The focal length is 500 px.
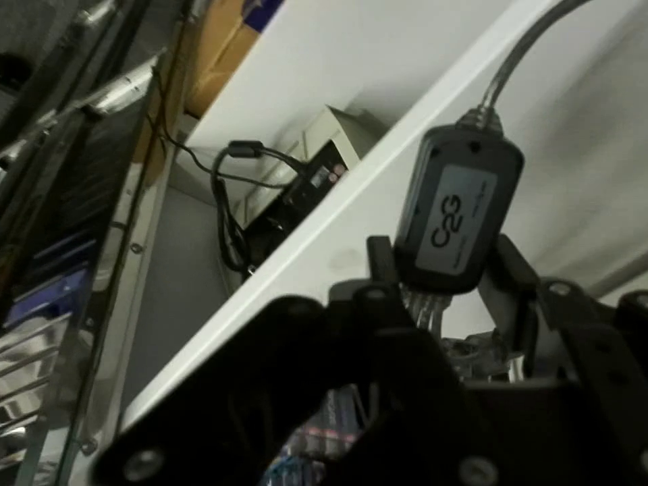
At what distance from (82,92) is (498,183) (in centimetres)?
87.5

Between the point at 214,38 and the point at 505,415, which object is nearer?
the point at 505,415

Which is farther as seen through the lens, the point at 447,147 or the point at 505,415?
the point at 447,147

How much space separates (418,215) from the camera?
0.153 meters

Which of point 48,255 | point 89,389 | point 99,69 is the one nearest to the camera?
point 89,389

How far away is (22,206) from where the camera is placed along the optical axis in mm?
643

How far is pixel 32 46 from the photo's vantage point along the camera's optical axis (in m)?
1.558

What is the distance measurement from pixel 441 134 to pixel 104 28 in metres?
1.188

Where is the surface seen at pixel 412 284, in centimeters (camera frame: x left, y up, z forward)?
(-2.9, -1.4, 16.0)

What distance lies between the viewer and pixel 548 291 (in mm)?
123

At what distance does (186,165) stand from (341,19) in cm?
26.0

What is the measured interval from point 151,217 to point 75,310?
12.9cm

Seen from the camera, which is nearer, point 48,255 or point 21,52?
point 48,255

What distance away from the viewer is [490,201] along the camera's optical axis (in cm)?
14.8

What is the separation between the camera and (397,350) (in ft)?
0.309

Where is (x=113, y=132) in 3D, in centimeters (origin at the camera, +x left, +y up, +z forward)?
(27.2, 14.4, 67.1)

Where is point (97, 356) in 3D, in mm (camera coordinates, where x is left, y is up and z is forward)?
(178, -89, 407)

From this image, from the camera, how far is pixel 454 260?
0.510 ft

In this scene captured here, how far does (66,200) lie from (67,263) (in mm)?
141

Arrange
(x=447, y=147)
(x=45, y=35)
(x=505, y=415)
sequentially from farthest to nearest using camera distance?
(x=45, y=35)
(x=447, y=147)
(x=505, y=415)

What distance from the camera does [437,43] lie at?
0.523 m

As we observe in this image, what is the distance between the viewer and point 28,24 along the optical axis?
1517mm

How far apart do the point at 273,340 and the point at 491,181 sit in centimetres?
8.3
